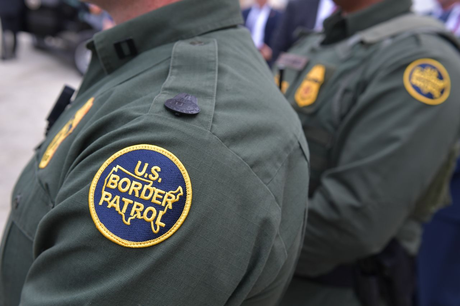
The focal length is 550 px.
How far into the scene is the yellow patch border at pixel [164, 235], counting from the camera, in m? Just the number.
0.486
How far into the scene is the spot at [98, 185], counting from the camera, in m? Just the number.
0.495
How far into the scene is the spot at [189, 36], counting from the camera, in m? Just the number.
0.611
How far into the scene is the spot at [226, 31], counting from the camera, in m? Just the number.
0.626
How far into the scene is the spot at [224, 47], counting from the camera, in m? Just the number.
0.598
